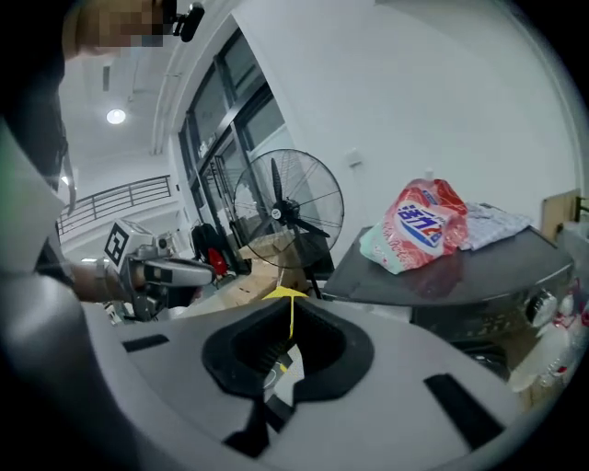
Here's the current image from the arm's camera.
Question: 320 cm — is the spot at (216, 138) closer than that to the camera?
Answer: Yes

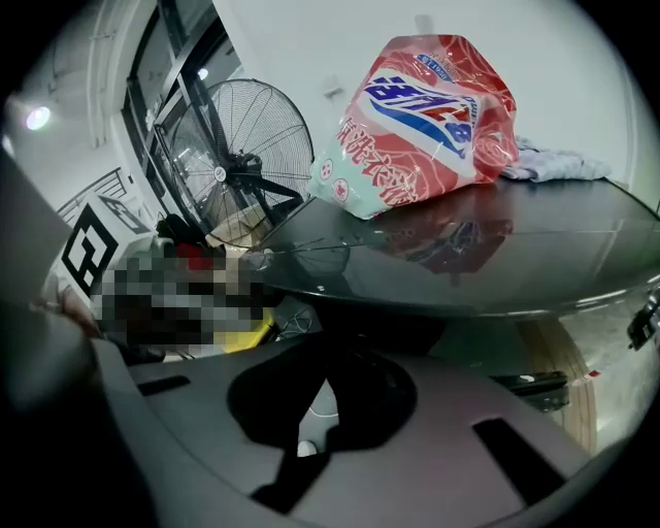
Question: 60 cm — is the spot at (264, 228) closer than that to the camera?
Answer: No

